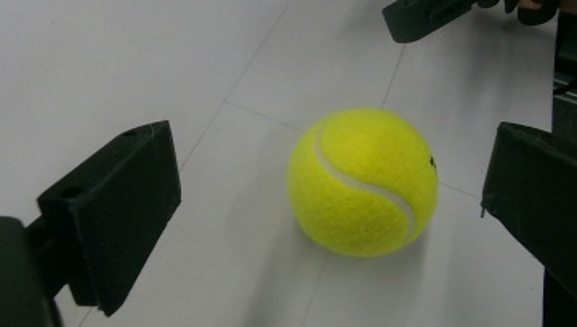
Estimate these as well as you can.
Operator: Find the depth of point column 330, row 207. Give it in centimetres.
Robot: Point column 330, row 207 sits about 13.2 centimetres away.
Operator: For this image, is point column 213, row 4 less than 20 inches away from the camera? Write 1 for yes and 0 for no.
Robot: 1
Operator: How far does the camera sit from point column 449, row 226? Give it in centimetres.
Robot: Close to 18.5 centimetres.
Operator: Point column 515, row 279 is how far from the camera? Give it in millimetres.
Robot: Around 171 millimetres.
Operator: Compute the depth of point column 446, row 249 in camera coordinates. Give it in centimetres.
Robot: It's roughly 17.8 centimetres from the lens.
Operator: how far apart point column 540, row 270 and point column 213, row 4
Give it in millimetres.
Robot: About 274 millimetres.
